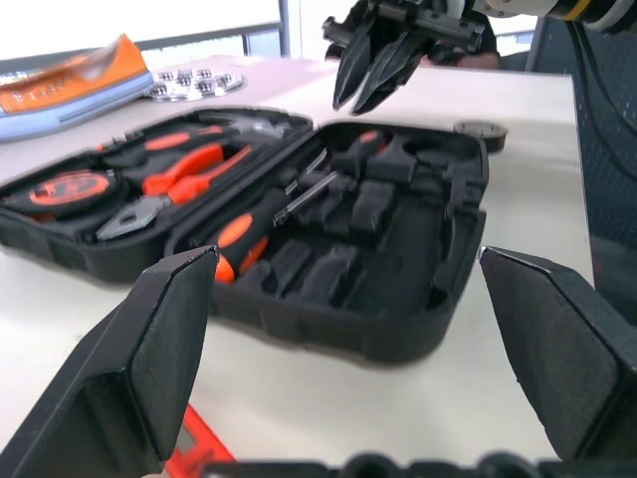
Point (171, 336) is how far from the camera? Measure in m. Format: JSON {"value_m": 0.07}
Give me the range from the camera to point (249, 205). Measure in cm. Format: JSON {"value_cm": 23}
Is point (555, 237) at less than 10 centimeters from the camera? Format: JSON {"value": false}
